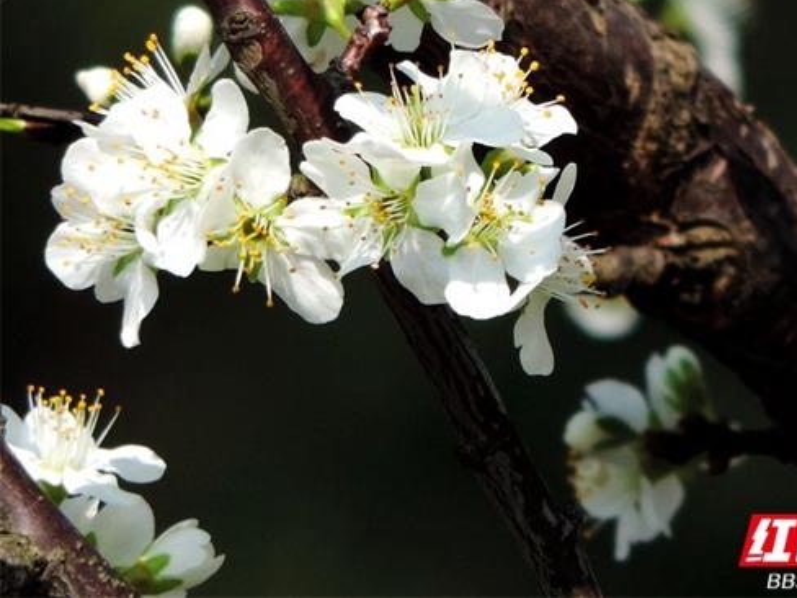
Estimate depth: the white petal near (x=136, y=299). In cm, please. 32.4 cm
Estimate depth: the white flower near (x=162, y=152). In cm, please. 32.0 cm
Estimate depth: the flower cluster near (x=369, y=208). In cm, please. 31.2 cm
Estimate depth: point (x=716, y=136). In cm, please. 42.2 cm
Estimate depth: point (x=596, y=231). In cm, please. 40.8 cm
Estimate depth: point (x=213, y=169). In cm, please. 32.2 cm
